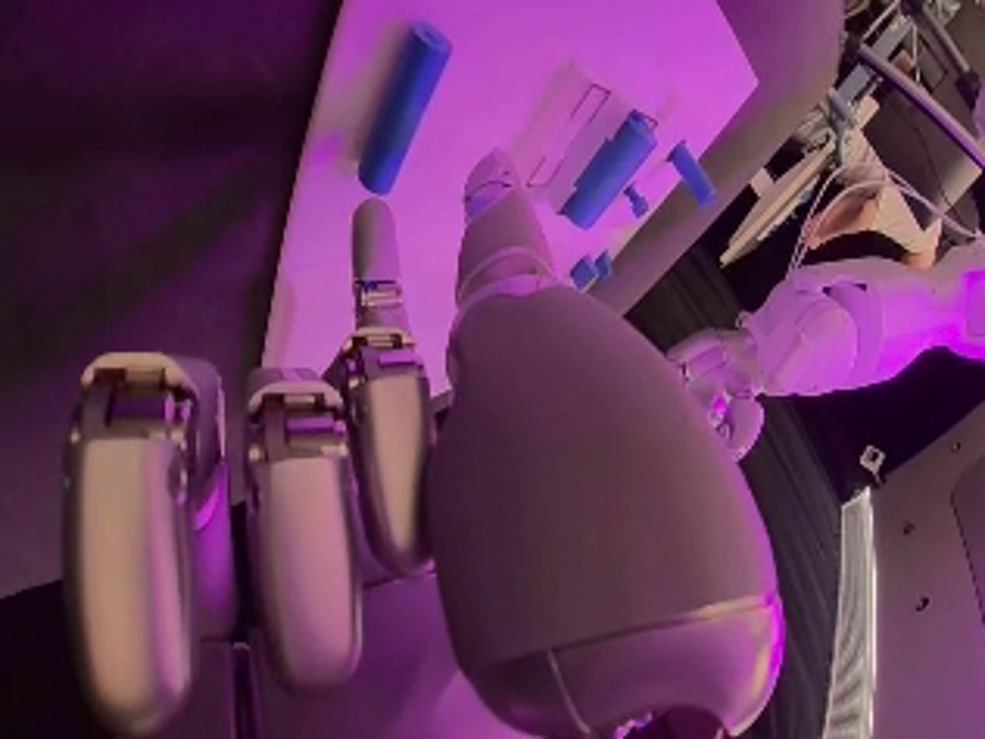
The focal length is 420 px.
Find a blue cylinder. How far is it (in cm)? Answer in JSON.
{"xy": [406, 104], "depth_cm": 12.0}
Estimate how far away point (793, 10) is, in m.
0.249
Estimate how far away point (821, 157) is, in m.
1.281
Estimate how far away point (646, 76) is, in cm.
20.7
